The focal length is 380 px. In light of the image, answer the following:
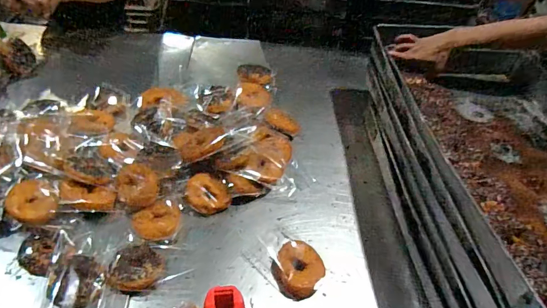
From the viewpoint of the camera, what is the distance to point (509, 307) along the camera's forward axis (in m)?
0.536

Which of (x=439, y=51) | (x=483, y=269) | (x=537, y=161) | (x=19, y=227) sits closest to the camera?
(x=483, y=269)

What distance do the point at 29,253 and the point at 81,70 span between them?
723 millimetres

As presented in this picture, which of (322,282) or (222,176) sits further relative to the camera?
(222,176)

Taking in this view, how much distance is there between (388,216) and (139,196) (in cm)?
56.2

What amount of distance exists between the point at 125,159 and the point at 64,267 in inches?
11.46

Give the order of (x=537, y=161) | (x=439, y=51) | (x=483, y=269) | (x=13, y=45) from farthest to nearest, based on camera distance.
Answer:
(x=13, y=45) → (x=439, y=51) → (x=537, y=161) → (x=483, y=269)

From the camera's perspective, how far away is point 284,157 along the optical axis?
3.001 ft

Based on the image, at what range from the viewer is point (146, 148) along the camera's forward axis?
0.841 metres

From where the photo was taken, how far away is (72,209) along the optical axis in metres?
0.729

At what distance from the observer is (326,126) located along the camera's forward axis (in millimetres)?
1072

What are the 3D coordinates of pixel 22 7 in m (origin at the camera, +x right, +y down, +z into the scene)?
(-0.714, -0.414, 1.050)

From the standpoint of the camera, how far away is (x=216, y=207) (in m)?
0.806

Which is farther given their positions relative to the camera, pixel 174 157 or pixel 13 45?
pixel 13 45

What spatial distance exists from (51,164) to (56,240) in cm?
16.1

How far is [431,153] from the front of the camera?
2.394ft

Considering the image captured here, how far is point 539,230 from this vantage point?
2.080 ft

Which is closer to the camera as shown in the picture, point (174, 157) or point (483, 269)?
point (483, 269)

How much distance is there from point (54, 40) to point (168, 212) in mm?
735

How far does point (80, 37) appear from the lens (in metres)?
1.193

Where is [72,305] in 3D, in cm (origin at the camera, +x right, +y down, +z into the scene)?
(-35.3, 26.5, 62.8)

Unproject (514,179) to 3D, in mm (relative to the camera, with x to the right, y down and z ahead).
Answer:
(437, 49, 727)

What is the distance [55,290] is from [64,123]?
407 millimetres
